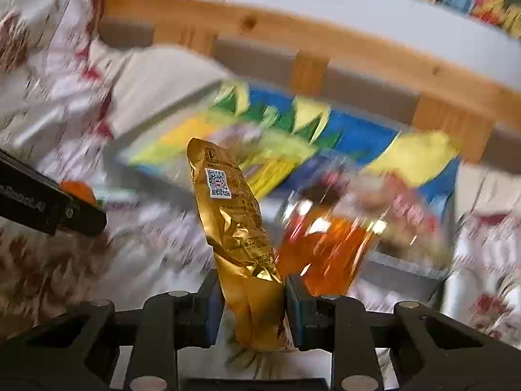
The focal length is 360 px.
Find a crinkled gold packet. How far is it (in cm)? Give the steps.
Pixel: (230, 215)
Edges: (209, 141), (271, 349)
Apparent span = √((271 - 209)² + (349 - 141)²) = 217 px
Real span ≈ 9.0 cm
Depth = focal length · real span / apparent span = 360 · 9.0 / 217 = 14.9 cm
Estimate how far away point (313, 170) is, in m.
0.384
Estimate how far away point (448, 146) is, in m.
0.406
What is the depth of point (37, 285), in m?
0.222
